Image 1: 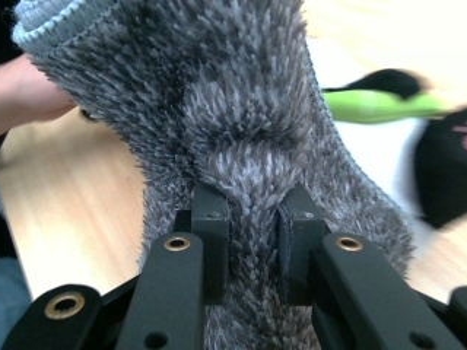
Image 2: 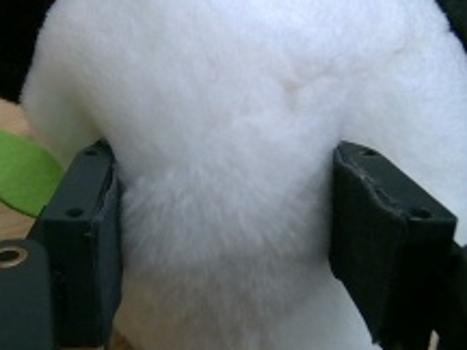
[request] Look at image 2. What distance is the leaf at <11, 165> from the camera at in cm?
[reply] The range from the camera to the leaf at <11, 165> is 14.8 centimeters.
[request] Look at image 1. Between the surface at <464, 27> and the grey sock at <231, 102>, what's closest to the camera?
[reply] Weighing the surface at <464, 27> against the grey sock at <231, 102> for camera distance, the nearer is the grey sock at <231, 102>.
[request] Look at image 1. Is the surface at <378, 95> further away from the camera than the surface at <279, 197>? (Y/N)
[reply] Y
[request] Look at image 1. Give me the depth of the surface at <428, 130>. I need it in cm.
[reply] The estimated depth of the surface at <428, 130> from the camera is 16.2 centimeters.
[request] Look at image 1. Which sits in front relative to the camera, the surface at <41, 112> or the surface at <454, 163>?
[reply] Weighing the surface at <41, 112> against the surface at <454, 163> for camera distance, the nearer is the surface at <454, 163>.
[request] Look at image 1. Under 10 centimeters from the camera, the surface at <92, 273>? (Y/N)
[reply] N
